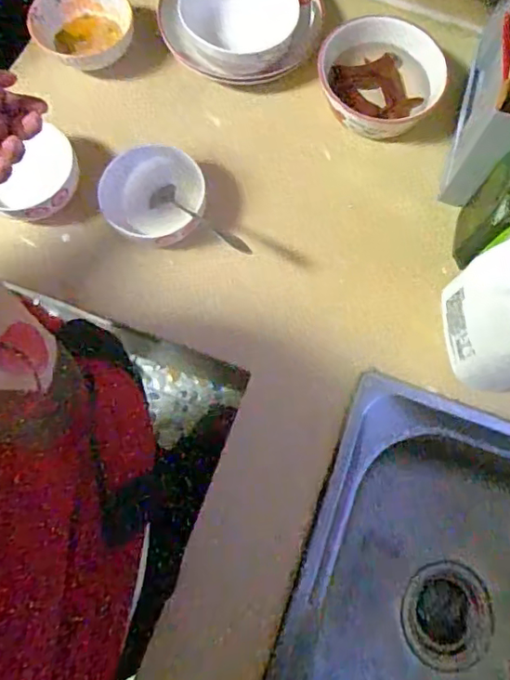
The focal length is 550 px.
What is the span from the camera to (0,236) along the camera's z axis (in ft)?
2.13

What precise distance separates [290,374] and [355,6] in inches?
19.48

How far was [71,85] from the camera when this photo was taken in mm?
622

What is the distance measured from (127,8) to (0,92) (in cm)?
31.6

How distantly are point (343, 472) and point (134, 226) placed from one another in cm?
32.4

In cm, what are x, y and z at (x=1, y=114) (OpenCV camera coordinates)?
(-18.8, -17.0, 41.5)

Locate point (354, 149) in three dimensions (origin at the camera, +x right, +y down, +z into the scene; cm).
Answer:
(12.0, -22.7, 62.2)

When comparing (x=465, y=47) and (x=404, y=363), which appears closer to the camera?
(x=404, y=363)

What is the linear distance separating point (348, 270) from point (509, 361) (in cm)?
20.1

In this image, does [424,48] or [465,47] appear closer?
[424,48]

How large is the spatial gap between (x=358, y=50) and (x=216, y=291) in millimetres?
332

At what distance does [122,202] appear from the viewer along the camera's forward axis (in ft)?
1.90

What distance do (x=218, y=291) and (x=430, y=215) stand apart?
0.25 metres

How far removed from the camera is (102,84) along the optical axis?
2.090 ft

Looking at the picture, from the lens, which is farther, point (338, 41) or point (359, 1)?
point (359, 1)

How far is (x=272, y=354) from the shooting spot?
599mm

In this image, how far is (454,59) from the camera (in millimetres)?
689

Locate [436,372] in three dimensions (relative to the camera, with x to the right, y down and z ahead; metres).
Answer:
(0.189, 0.031, 0.570)

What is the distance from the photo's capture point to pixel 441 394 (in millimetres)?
565

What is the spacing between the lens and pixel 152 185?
58.0cm

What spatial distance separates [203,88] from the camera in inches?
25.13
